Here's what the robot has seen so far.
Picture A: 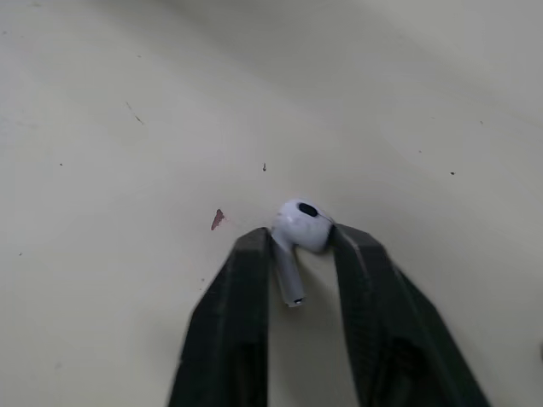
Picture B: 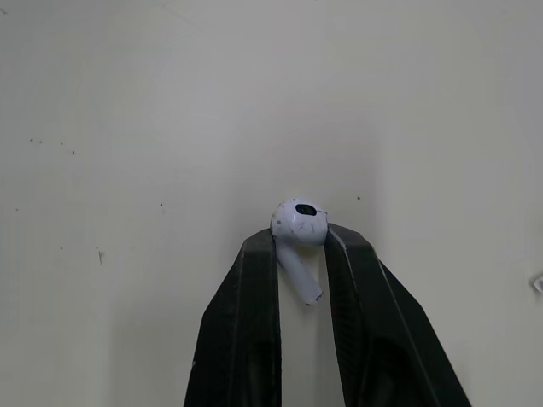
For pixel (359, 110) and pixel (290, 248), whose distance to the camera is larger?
pixel (359, 110)

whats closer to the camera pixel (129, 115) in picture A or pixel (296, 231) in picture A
pixel (296, 231) in picture A

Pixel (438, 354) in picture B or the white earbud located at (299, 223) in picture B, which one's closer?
pixel (438, 354) in picture B

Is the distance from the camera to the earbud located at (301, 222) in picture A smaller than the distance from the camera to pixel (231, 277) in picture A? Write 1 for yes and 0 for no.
0

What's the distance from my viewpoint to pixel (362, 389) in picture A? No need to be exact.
about 71 mm

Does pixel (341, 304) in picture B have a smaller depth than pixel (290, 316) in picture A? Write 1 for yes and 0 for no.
1

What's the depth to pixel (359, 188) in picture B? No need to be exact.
about 112 mm

